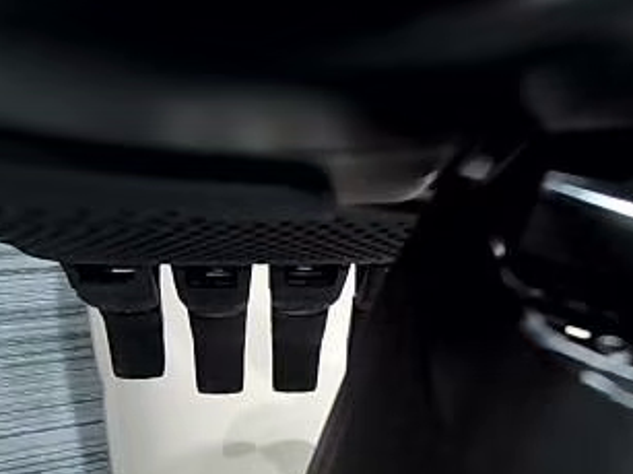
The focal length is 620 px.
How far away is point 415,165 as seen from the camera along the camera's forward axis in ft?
0.225

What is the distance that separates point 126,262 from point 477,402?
5.5 centimetres

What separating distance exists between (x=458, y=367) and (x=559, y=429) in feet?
0.042

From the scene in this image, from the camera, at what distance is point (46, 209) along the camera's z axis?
7.6 centimetres

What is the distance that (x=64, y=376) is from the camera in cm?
71.7

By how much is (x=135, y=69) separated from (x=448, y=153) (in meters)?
0.032

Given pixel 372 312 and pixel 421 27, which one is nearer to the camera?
pixel 421 27

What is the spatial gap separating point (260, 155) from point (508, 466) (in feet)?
0.154

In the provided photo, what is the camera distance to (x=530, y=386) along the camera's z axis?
69mm

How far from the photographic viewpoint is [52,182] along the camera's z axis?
72 mm

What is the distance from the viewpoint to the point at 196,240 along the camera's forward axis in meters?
0.085

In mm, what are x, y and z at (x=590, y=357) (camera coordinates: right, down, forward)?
(28, 13, 65)

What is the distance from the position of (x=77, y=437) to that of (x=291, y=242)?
2.309 feet

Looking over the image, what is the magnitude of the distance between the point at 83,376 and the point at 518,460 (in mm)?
733

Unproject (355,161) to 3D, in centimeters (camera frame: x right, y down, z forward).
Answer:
(0.4, -0.8, 6.7)

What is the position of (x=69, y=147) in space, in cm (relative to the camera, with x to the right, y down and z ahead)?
(-2.6, -0.9, 6.8)

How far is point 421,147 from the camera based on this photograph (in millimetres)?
67

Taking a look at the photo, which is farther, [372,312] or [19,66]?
[372,312]

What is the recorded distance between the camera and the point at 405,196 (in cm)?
7.2

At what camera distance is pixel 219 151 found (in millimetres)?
67
